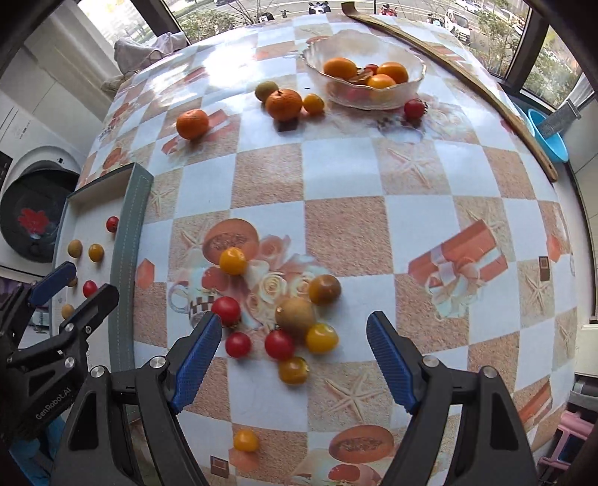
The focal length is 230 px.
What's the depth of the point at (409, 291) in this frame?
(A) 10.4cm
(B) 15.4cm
B
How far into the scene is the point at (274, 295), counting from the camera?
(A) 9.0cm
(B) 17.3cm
B
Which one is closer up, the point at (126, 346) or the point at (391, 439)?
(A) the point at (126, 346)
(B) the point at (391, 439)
B
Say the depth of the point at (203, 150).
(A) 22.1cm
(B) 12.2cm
A
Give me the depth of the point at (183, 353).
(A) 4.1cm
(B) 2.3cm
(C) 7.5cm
C
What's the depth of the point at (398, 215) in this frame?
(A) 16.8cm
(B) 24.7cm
A
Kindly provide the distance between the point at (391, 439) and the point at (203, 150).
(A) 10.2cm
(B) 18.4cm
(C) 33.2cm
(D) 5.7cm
C
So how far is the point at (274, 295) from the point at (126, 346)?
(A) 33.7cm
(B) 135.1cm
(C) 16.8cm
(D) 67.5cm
C
